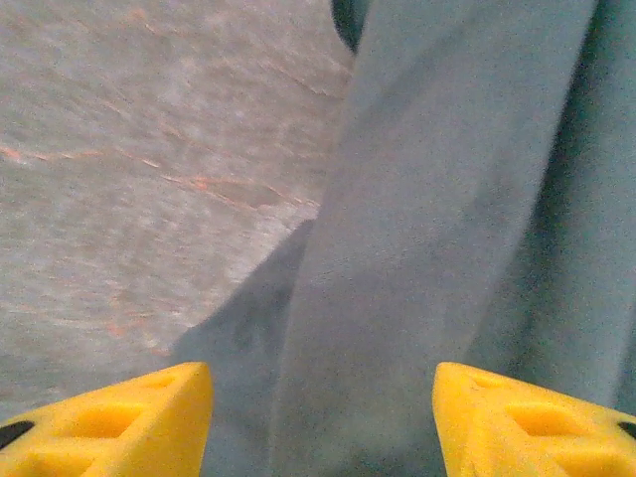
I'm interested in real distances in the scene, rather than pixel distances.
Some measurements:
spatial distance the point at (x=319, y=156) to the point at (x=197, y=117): 3.8 inches
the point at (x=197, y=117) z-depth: 10.7 inches
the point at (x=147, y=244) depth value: 9.6 inches
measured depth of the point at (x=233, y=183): 9.7 inches
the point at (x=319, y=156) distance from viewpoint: 9.6 inches
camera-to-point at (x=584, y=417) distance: 2.6 inches
